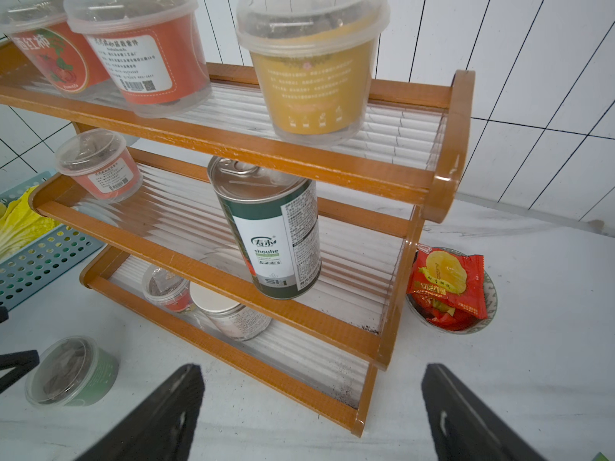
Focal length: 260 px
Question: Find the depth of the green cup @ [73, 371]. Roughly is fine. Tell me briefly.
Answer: Roughly 33 cm.

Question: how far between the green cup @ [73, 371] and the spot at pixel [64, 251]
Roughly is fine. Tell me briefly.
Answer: ~25 cm

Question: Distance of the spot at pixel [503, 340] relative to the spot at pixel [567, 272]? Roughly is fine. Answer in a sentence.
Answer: They're about 17 cm apart.

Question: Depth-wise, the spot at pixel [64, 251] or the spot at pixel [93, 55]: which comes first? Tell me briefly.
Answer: Going with the spot at pixel [93, 55].

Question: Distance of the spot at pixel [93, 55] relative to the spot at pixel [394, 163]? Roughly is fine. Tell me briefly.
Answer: About 26 cm.

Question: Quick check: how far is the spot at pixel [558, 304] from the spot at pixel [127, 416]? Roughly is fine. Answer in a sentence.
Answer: It's about 52 cm.

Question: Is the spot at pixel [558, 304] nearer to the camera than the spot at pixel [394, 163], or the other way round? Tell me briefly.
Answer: The spot at pixel [394, 163], I think.

